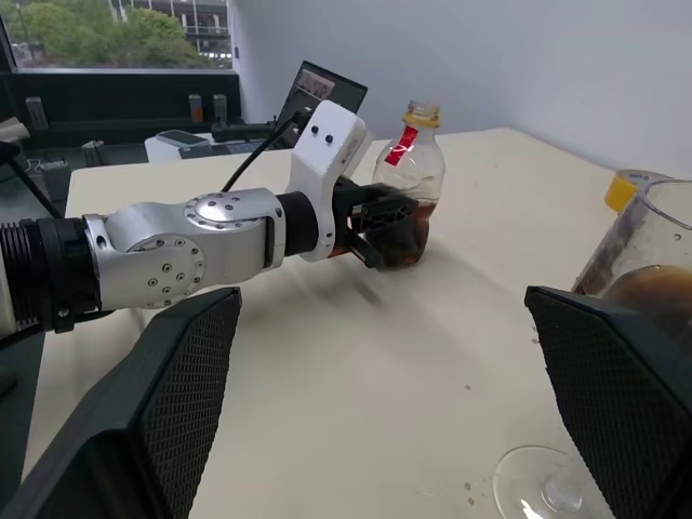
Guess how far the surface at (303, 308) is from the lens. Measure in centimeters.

I'd estimate 34 cm.

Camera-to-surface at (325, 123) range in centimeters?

It's roughly 29 cm from the lens.

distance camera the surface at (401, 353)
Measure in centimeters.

Roughly 31 cm from the viewpoint.

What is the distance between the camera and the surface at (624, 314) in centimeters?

Roughly 8 cm from the viewpoint.

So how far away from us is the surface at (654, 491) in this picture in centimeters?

Maybe 6 cm.

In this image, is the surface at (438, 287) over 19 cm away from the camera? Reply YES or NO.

YES.

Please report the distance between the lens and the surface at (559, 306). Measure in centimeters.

Approximately 9 cm.

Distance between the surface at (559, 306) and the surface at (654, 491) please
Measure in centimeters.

Estimated: 4 cm.

